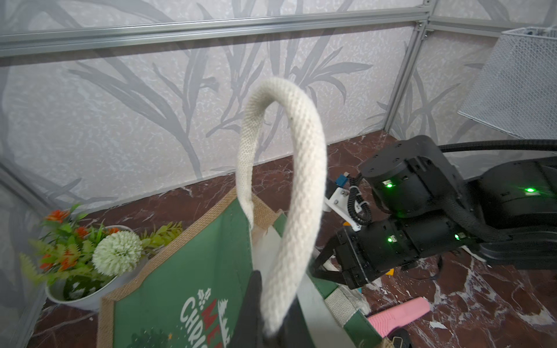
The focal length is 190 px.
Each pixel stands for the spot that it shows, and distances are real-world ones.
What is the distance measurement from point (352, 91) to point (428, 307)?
24.99 inches

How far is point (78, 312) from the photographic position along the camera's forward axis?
15.12 inches

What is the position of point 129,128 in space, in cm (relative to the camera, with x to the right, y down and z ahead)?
(-38.6, -10.9, 51.1)

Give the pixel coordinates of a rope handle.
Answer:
[301,181]

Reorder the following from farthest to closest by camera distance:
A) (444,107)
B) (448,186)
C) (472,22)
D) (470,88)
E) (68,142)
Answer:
(444,107)
(470,88)
(472,22)
(68,142)
(448,186)

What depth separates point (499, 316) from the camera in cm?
36.9

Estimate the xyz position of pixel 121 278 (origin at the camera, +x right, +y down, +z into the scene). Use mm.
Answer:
(-262, 167, 327)

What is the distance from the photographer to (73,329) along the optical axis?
1.197ft

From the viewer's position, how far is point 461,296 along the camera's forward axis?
394 mm

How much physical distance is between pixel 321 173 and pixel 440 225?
21.7 cm

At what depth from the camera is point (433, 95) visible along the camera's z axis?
69.4 cm

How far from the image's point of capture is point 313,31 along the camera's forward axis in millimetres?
553

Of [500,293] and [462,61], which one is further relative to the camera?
[462,61]

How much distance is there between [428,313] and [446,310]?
3.8 cm

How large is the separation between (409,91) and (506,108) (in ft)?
1.15

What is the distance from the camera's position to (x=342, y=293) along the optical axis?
0.945ft

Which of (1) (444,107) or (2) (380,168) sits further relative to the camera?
(1) (444,107)

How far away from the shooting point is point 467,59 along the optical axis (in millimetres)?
588
